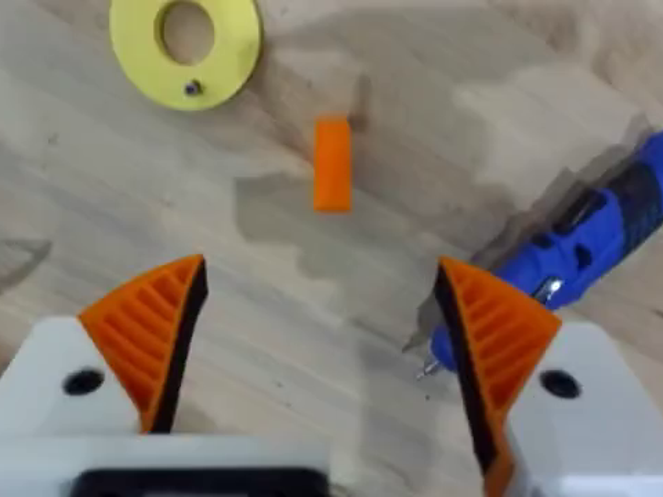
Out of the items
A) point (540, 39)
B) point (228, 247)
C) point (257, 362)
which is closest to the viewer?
point (540, 39)

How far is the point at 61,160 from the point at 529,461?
0.343 metres

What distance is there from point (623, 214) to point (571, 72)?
95 millimetres

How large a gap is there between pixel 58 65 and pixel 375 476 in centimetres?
40.2

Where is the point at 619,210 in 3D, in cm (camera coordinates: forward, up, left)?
(32.2, 2.4, -17.8)

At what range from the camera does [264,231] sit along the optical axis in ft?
1.176

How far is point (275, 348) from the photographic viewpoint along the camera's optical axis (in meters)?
0.394

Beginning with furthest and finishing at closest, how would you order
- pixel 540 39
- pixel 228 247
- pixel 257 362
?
1. pixel 257 362
2. pixel 228 247
3. pixel 540 39

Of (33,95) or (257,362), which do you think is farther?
(257,362)

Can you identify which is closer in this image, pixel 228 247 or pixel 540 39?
pixel 540 39

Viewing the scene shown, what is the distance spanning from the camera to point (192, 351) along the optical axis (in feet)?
1.290

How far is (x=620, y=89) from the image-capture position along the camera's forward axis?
330 mm

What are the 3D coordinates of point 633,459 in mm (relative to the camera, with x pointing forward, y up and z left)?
(94, -38, -54)

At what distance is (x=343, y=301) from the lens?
38.0 cm

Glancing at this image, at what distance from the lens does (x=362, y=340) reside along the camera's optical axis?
1.290 feet

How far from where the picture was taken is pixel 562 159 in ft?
1.133

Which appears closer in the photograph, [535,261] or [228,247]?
[535,261]

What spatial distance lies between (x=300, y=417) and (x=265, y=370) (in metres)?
0.053

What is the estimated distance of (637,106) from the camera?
13.15 inches

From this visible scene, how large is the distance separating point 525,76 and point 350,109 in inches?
4.43

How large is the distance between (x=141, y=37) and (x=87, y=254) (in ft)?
0.527

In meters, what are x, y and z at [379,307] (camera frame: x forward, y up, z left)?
(0.383, -0.044, -0.036)

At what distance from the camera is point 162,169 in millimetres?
340
